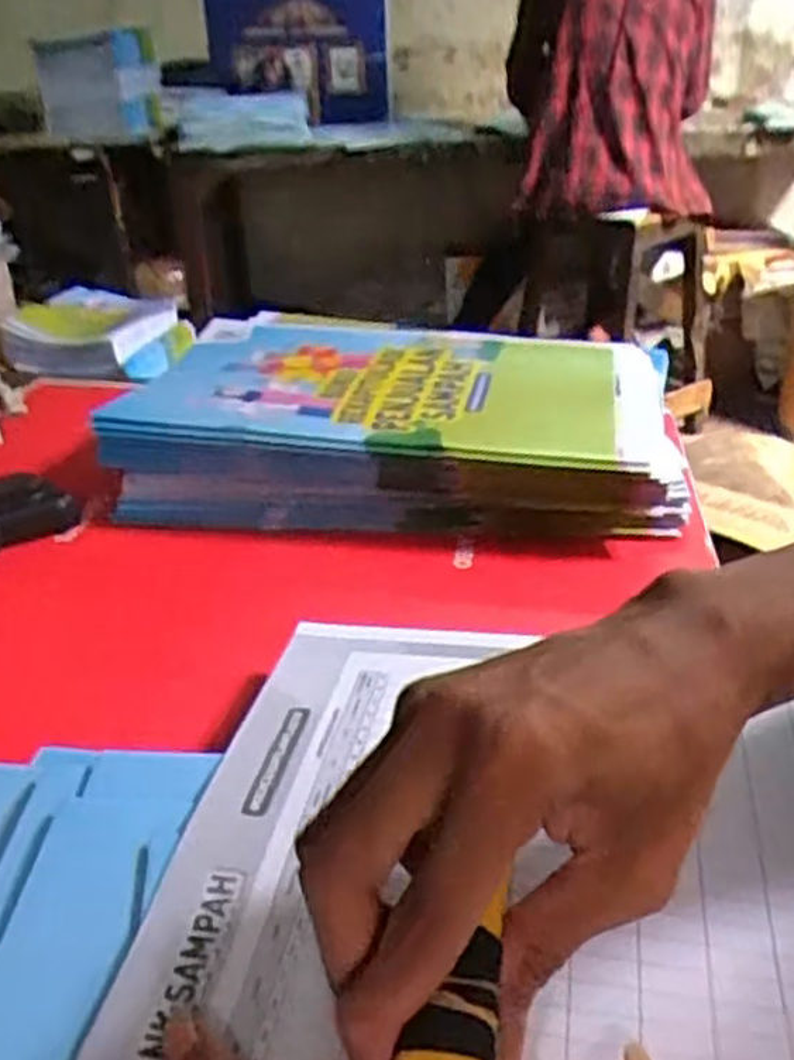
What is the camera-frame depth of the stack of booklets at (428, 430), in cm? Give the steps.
Edges: (91, 426), (672, 441)
Real size across the view ≈ 38.7 cm
Size in pixels = √((672 − 91)² + (441 − 426)²) = 581 px
Focal length ≈ 1000 px
Depth = focal length × real size / size in pixels = 1000 × 38.7 / 581 = 66.6 cm
